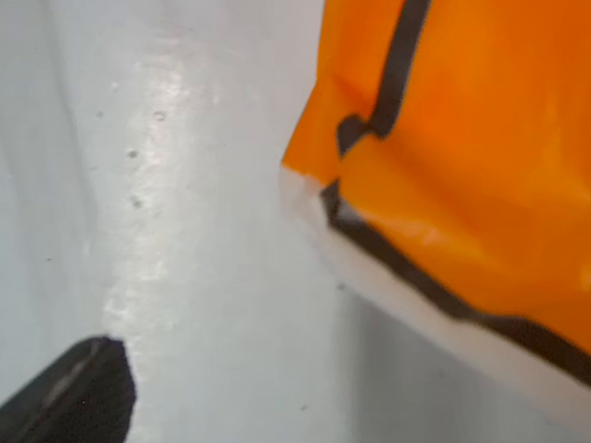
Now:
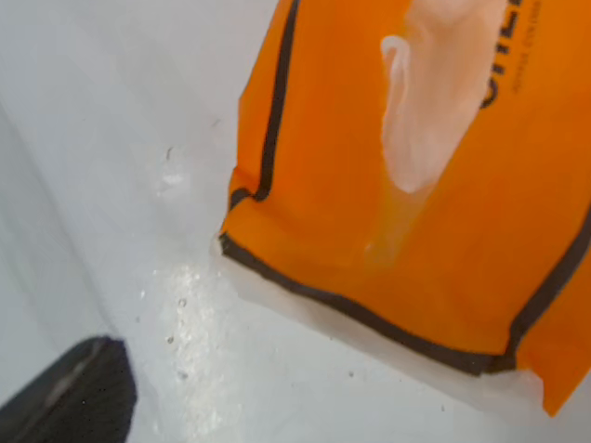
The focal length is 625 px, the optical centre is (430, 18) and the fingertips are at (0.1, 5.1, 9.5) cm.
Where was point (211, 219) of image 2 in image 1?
[229, 34]
